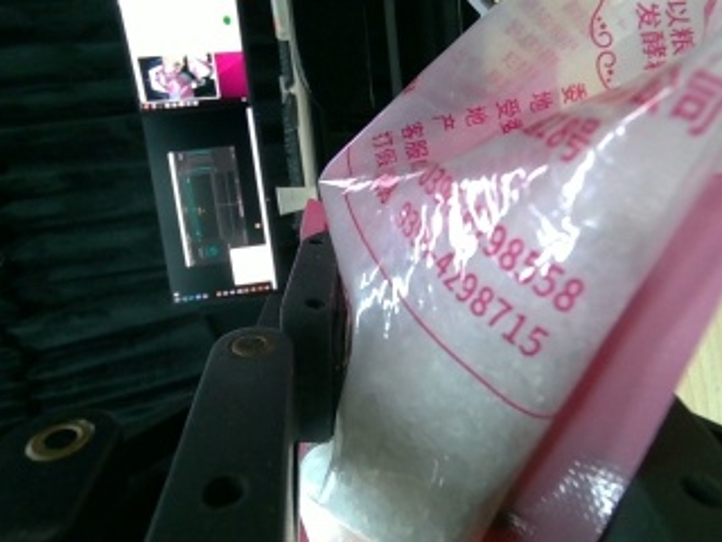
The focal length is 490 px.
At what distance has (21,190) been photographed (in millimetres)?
2433

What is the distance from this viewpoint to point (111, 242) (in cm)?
251.5

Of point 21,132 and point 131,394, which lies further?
point 131,394

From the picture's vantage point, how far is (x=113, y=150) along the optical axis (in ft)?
8.01

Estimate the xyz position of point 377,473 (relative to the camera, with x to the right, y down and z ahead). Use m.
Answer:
(0.003, 0.031, 0.075)

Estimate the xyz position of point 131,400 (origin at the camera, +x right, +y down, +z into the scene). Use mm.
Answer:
(-1235, 700, 2648)

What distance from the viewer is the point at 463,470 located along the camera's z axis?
6.6 centimetres

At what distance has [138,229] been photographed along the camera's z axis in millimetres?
2515

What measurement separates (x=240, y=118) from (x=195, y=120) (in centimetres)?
18.9

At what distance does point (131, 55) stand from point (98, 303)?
4.115ft

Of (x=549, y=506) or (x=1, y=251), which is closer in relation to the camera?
(x=549, y=506)

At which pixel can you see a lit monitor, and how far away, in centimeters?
(195, 147), 209.9 centimeters

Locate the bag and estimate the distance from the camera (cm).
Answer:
(522, 283), 5.9 cm

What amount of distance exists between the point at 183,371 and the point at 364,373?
2800 millimetres

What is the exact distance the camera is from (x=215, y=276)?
2.18 metres

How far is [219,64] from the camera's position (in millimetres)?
2089

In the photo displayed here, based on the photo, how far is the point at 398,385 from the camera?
7.1 centimetres

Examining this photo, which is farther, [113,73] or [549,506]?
[113,73]

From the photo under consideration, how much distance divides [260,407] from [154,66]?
2.35 metres
